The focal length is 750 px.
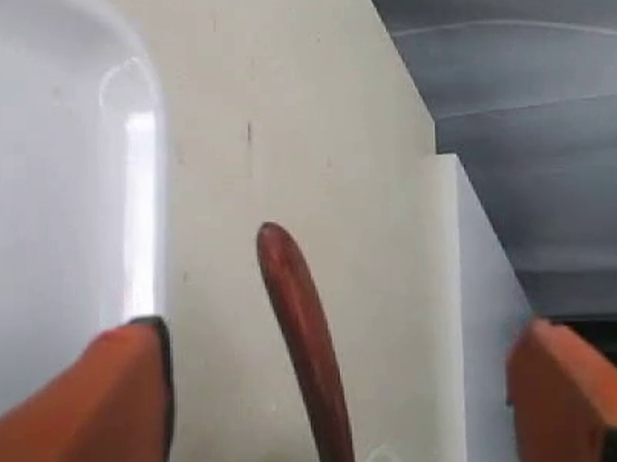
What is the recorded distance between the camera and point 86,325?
0.622 feet

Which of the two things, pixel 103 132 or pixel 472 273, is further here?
pixel 472 273

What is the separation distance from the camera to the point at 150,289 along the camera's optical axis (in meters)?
0.207

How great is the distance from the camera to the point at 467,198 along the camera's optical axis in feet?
2.553

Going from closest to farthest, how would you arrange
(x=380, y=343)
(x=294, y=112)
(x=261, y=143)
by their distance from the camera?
(x=261, y=143) < (x=294, y=112) < (x=380, y=343)

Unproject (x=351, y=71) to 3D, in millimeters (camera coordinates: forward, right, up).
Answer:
(450, 26, 97)

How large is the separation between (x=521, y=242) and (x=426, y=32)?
0.695 m

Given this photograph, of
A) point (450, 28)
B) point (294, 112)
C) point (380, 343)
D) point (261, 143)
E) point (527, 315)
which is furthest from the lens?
point (527, 315)

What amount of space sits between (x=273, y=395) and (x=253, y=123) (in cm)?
10.7

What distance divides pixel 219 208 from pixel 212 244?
0.56 inches

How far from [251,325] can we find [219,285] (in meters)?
0.030

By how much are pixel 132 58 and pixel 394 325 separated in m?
0.327

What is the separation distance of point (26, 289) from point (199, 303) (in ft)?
0.271

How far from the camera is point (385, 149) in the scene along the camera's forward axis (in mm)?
517

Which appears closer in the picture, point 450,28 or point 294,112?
point 294,112

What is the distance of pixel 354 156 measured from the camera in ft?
1.449

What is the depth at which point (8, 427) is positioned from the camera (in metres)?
0.086

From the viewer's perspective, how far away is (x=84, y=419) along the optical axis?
87 millimetres

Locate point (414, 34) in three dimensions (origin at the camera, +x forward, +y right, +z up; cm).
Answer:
(71.5, 10.2, 19.1)

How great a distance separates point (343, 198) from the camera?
411mm

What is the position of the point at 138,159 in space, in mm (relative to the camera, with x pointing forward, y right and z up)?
(209, -47, 20)

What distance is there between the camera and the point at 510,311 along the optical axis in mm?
1095

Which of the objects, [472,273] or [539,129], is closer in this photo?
[472,273]
